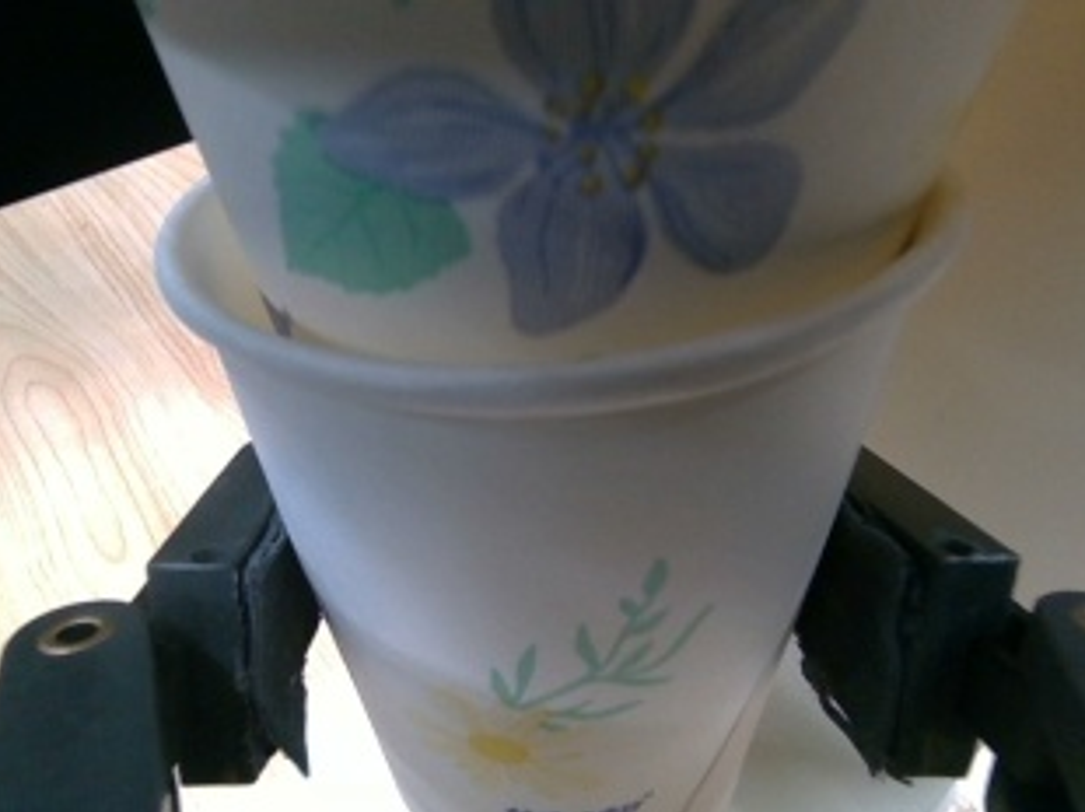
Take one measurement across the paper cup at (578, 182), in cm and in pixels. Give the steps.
Real span ≈ 4.6 cm
Opposite edges: (215, 182), (929, 182)
Apparent span = 929 − 215 = 714 px
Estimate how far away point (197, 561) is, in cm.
7.0
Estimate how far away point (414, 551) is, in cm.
5.8
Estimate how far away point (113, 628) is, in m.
0.065
